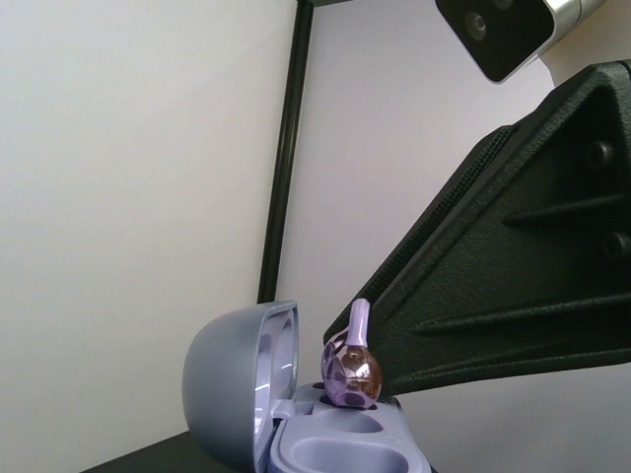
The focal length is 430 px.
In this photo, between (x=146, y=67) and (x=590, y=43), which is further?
(x=146, y=67)

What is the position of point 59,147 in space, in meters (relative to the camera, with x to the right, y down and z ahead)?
(-0.342, -0.120, 0.594)

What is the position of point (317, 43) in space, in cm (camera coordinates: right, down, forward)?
(0.6, -41.2, 91.9)

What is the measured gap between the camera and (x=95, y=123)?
2.055 feet

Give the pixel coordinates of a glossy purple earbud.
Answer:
(353, 370)

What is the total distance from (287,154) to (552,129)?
866 millimetres

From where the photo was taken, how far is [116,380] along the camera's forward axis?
701 mm

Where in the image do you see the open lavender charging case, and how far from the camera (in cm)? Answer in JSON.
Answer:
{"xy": [240, 389], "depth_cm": 6.2}

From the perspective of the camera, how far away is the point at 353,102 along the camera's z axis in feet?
2.840

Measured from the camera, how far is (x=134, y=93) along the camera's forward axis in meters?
0.666

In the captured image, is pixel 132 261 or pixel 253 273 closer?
pixel 132 261

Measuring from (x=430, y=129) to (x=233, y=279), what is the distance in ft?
1.583

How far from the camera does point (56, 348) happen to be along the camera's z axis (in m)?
0.624

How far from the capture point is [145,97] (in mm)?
680

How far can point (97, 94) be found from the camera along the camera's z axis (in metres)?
0.623

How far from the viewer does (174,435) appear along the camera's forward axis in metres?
0.803

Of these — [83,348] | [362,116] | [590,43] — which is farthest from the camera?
[362,116]

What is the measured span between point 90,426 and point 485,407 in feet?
2.058

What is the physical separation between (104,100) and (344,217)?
45.8 cm
